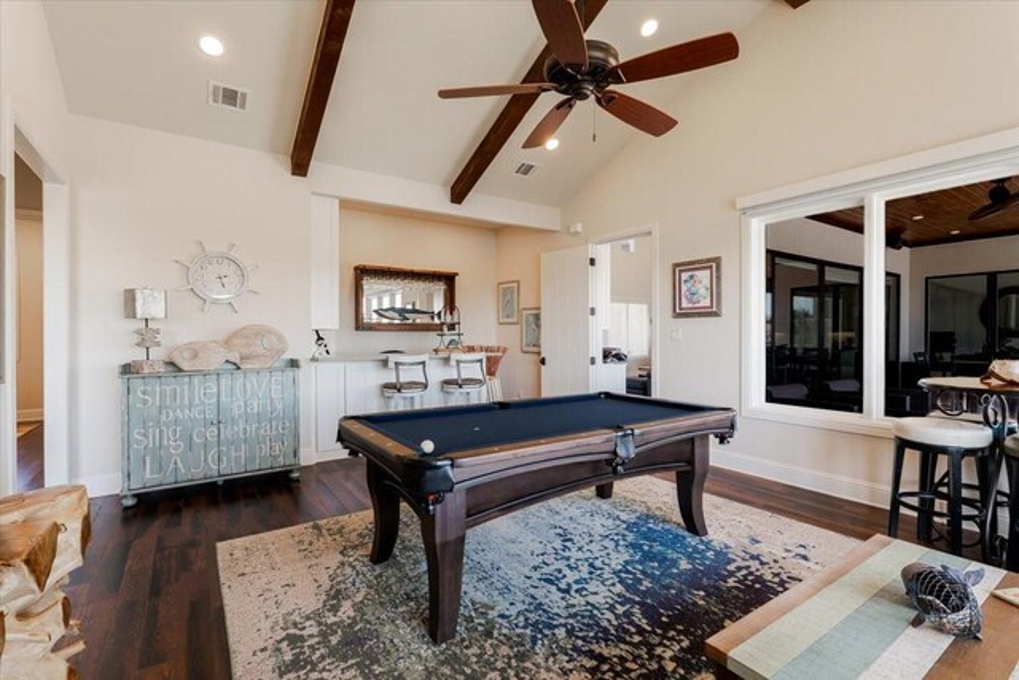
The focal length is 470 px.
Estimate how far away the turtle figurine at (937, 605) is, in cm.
137.0
